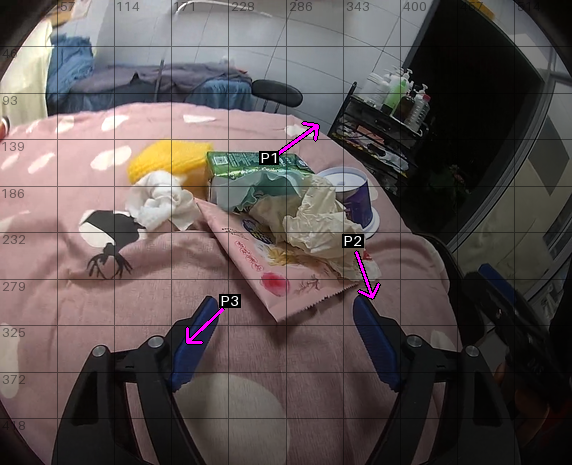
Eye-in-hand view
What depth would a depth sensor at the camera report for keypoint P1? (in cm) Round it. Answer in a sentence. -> The camera's distance to keypoint P1 comes out to 124 cm.
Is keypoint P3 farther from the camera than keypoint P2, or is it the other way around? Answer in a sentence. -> Between keypoint P3 and keypoint P2, the object deeper in the scene is keypoint P2.
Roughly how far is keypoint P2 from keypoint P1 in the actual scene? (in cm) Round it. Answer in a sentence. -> The 3D distance between keypoint P2 and keypoint P1 comes to 132 cm.
